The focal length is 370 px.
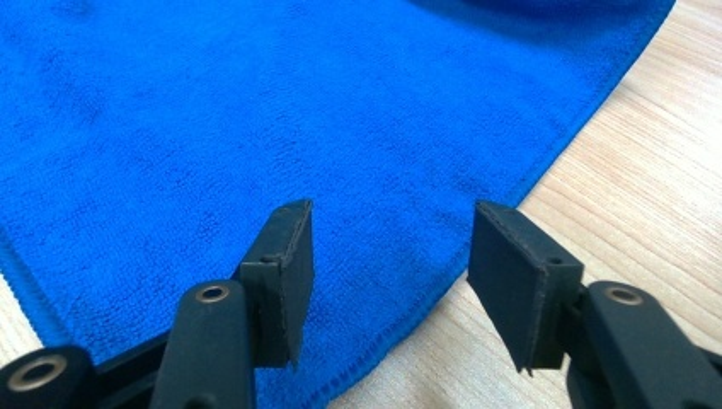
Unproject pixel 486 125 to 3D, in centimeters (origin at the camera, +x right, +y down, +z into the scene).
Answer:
(5.7, -3.5, 16.6)

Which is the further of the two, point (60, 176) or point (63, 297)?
point (60, 176)

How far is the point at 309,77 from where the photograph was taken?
0.169 metres

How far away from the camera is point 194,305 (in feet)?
0.194

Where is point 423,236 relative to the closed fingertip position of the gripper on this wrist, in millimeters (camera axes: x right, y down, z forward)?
(13, 4, 16)

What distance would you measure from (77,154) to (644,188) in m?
0.228

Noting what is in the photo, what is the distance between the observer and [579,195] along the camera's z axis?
153 millimetres

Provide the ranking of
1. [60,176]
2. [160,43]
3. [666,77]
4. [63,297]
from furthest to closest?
[666,77], [160,43], [60,176], [63,297]

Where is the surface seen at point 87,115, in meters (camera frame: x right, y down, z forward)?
(-0.111, -0.036, 0.149)

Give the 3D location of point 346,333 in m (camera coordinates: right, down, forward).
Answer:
(-0.004, 0.034, 0.098)

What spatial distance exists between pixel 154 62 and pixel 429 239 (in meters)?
0.148

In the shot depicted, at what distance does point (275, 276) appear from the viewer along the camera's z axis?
2.61 inches

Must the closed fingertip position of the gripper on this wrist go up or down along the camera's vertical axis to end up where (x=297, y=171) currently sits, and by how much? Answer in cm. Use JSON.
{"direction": "up", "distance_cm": 1.9}

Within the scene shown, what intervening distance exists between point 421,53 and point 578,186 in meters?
0.096

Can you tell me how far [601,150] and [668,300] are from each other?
69 millimetres

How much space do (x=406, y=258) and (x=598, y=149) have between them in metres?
0.110

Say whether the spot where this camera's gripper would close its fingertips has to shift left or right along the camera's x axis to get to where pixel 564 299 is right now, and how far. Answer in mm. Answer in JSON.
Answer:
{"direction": "right", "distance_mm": 29}

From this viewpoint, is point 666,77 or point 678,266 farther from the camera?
point 666,77

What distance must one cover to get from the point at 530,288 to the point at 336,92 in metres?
0.124

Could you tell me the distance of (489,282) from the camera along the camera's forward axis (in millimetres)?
89

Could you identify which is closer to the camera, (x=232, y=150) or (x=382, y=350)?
(x=382, y=350)

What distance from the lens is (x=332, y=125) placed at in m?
0.156

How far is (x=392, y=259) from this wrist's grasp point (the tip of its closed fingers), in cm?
2.0

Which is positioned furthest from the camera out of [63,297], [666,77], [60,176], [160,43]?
[666,77]

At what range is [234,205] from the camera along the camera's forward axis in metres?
0.123

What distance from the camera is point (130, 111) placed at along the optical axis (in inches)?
5.96

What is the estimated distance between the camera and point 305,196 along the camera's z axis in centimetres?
12.8
